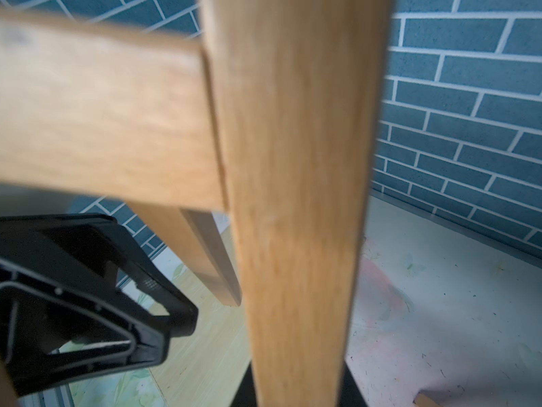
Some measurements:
direct distance the spot at pixel (476, 299)–the spot at pixel (534, 258) (inches)	6.0
farther from camera (the spot at pixel (506, 332) vs the spot at pixel (534, 258))	spot at pixel (534, 258)
depth of the spot at pixel (38, 130) (inches)	1.9
lens-to-spot at pixel (473, 35) distance (inches)	11.5
the spot at pixel (194, 388) camera depth (inches)	16.1
depth of the spot at pixel (476, 299) (inches)	14.5
lens-to-spot at pixel (537, 292) distance (inches)	13.7
